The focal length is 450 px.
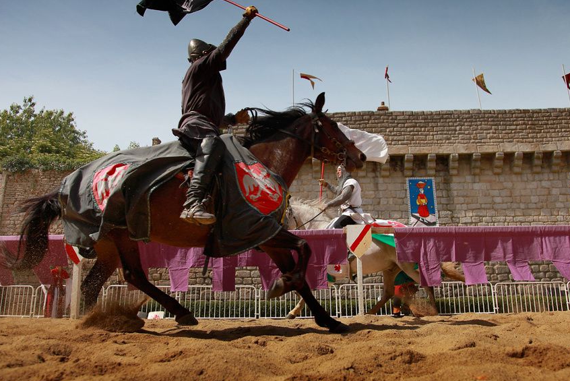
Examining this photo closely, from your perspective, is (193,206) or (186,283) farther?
(186,283)

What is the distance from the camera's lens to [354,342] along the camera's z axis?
3651 millimetres

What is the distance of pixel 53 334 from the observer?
12.1 feet

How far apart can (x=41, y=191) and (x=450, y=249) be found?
18.1 m

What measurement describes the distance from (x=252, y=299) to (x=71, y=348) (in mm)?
11050

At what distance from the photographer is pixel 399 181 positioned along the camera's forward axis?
59.6ft

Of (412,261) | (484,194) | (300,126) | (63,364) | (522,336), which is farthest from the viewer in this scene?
(484,194)

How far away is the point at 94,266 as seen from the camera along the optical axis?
199 inches

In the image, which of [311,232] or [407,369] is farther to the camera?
[311,232]

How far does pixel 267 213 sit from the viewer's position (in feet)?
14.2

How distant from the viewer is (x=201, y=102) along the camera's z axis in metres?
4.77

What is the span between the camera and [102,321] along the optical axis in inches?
167

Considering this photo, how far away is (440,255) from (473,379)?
6802 mm

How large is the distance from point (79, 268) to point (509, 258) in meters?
8.20

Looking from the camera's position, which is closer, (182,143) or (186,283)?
(182,143)

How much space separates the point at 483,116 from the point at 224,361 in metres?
18.5

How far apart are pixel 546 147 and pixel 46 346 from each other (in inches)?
765

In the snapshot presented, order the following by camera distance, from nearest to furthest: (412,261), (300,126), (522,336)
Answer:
1. (522,336)
2. (300,126)
3. (412,261)

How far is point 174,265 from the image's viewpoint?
8998 millimetres

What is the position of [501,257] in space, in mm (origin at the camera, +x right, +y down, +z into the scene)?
(4248, 1321, 8753)

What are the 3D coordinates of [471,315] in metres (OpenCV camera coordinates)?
(2.84, 1.89, 6.79)

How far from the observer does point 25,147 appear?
32912 mm

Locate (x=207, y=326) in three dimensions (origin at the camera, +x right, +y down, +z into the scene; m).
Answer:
(-0.88, 1.54, 5.16)
